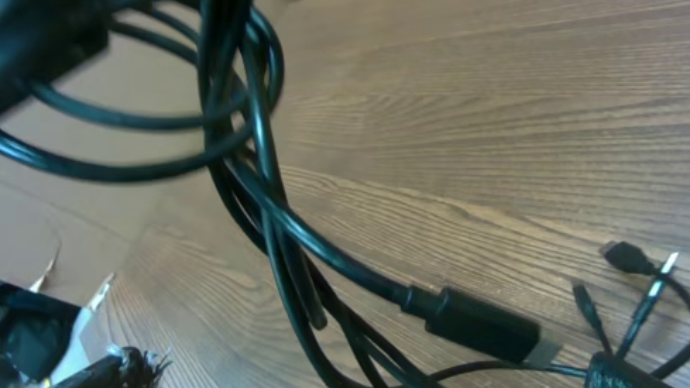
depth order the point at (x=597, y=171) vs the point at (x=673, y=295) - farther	point at (x=597, y=171)
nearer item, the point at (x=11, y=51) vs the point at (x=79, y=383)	point at (x=79, y=383)
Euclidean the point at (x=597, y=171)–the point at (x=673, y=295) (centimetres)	11.1
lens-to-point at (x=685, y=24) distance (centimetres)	35.7
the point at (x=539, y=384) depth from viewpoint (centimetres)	29.7
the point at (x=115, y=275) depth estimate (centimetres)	91.3
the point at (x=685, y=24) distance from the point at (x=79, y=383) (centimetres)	45.9
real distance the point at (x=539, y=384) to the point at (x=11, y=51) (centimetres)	32.2
